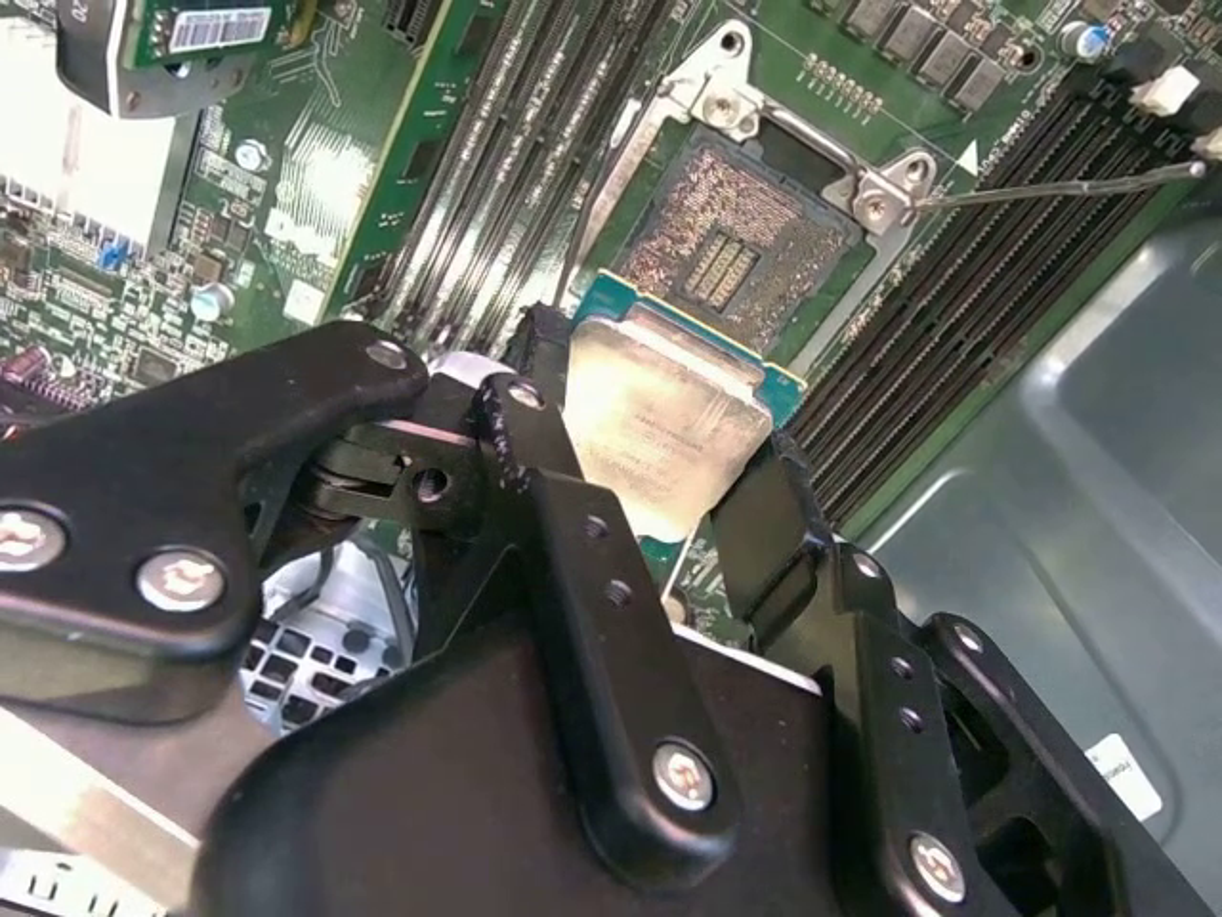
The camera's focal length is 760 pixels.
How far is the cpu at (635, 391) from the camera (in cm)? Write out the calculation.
True span ≈ 4.3 cm
Edges: (572, 338), (736, 475)
Span in pixels = √((736 − 572)² + (475 − 338)²) = 214 px
Distance = focal length × true span ÷ span in pixels = 760 × 4.3 ÷ 214 = 15.3 cm
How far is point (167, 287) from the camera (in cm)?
21.6
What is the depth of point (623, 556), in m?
0.08
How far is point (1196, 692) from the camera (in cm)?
13.8
